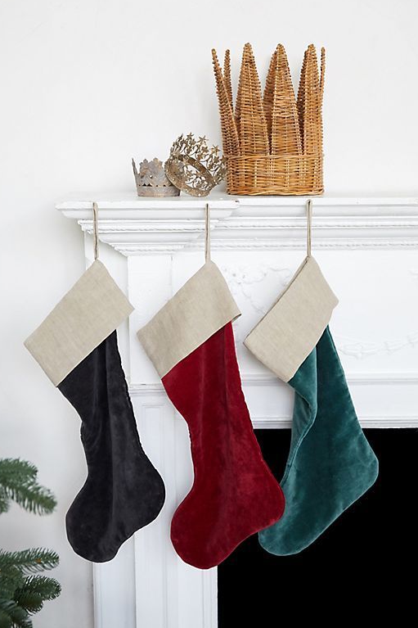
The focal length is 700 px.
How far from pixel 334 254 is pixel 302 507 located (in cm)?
45

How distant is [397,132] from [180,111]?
0.41 metres

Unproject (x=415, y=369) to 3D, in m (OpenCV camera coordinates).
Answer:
(0.37, 0.10, 1.28)

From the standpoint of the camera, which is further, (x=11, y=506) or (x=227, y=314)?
(x=11, y=506)

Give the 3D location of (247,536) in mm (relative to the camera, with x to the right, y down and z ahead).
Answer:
(65, 374, 1183)

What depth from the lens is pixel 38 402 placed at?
1.41 meters

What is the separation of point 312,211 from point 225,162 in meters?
0.17

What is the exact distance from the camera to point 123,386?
1179 millimetres

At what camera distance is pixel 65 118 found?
1327 millimetres

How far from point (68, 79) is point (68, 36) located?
0.08 meters

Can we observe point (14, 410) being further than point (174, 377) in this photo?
Yes

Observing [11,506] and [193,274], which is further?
[11,506]

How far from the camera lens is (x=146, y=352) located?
1.19 meters

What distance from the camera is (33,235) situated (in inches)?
53.5

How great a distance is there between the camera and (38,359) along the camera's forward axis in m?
1.16

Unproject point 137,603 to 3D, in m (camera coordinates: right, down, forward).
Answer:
(-0.13, 0.54, 1.32)

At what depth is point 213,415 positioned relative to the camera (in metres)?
1.19

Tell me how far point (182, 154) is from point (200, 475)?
54 cm

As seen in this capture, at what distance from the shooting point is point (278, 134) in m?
1.14

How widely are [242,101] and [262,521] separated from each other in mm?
698

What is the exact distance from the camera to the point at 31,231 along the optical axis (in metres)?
1.36
